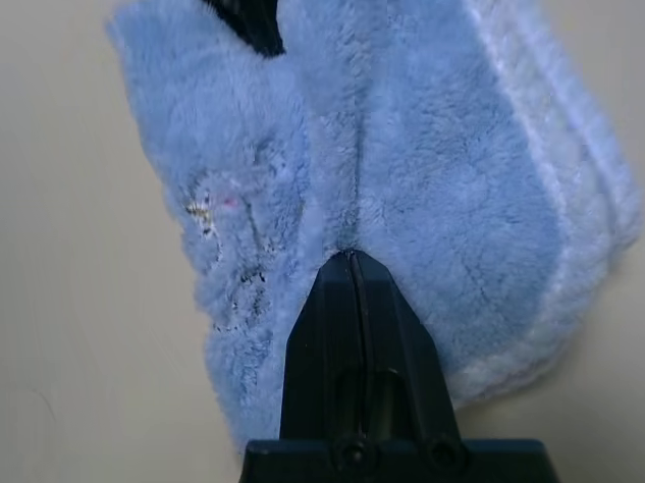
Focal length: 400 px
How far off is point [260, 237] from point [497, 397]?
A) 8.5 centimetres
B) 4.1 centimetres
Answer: A)
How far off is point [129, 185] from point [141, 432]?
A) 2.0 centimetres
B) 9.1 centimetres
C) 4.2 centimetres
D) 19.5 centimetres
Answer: B)
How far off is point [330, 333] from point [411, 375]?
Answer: 1.9 centimetres
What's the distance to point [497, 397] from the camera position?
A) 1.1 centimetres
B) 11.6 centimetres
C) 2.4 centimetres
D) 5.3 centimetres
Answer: B)
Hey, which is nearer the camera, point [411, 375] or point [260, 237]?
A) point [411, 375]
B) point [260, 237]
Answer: A)
